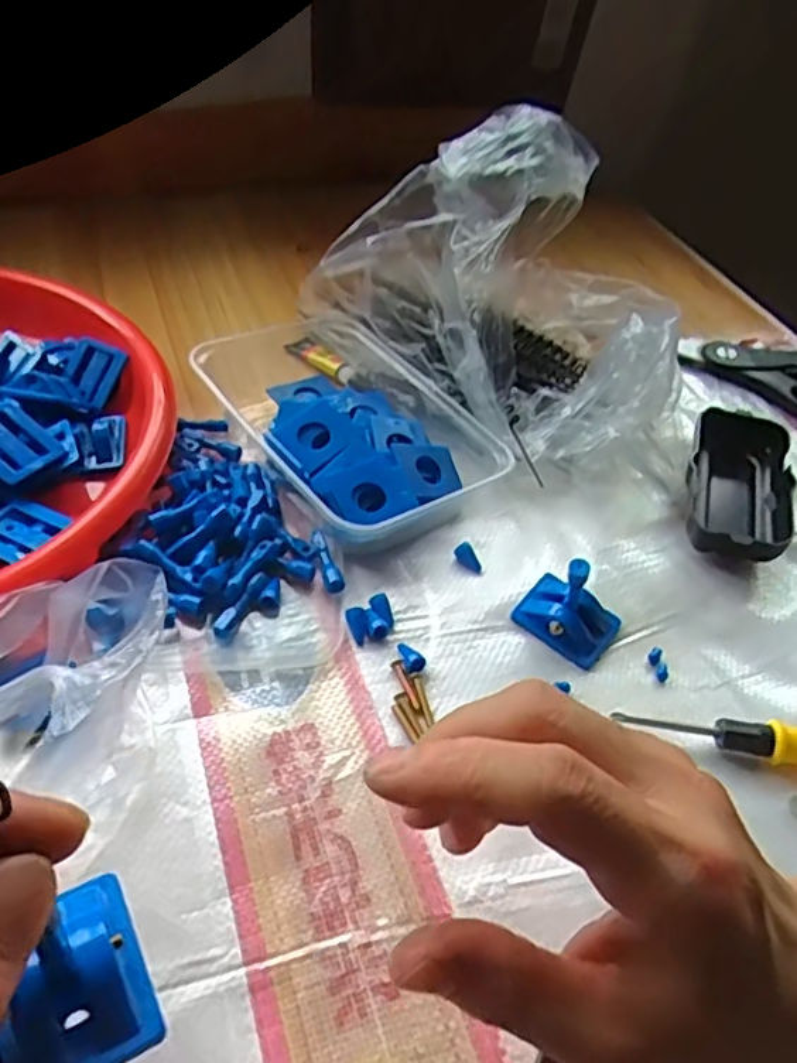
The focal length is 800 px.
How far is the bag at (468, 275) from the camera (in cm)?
47.8
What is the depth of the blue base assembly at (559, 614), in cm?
37.3
